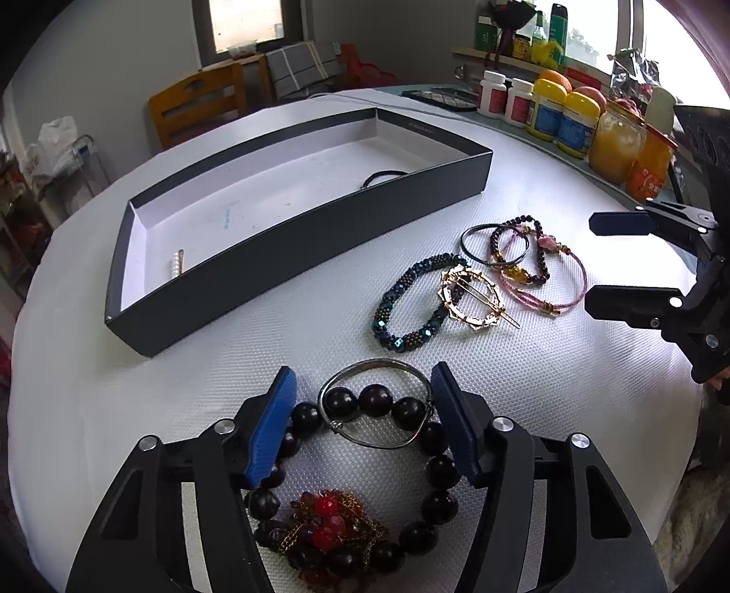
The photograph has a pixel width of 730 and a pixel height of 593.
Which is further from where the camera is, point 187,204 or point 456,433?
point 187,204

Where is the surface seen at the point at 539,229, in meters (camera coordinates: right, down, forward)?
(0.137, -0.057, 0.184)

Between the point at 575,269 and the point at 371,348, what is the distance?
0.534 ft

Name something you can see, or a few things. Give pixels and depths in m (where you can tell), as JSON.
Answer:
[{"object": "thin silver bangle", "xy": [372, 365]}, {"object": "red-and-gold ornament", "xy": [331, 529], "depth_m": 0.072}, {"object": "black bead bracelet", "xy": [436, 465]}, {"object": "small clip", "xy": [177, 265], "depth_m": 0.174}]

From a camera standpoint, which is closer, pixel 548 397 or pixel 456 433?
pixel 456 433

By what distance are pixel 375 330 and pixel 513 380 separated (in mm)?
75

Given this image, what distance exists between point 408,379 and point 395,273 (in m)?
0.067

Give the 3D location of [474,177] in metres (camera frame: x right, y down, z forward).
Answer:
(0.090, -0.101, 0.202)

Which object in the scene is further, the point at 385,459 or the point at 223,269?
the point at 223,269

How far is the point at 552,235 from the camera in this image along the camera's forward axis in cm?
19.1

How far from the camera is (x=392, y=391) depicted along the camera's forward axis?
12.4 cm

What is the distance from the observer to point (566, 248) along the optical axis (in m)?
0.171

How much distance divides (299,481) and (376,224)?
152mm

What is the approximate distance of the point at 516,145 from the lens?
316mm

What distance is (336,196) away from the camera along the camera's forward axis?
21.8 cm

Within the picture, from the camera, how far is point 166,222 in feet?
0.721

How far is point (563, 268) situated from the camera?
6.56 inches

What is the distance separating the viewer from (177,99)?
716mm
